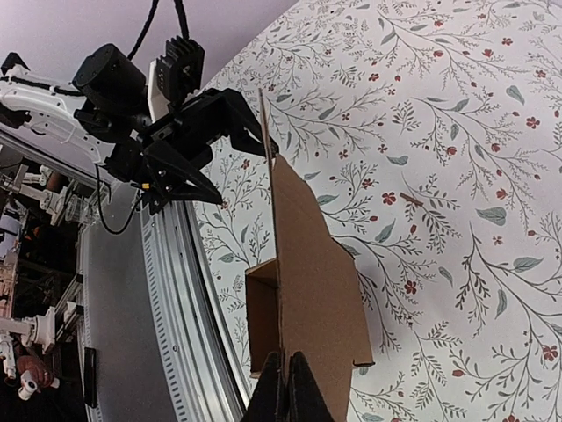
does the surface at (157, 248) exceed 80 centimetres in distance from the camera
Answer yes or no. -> No.
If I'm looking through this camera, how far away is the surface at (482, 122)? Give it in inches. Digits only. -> 11.3
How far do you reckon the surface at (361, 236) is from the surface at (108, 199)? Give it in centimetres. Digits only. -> 81.7
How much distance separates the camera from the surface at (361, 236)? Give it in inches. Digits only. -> 13.2
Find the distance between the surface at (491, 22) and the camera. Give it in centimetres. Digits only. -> 31.0
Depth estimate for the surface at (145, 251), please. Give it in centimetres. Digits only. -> 59.5
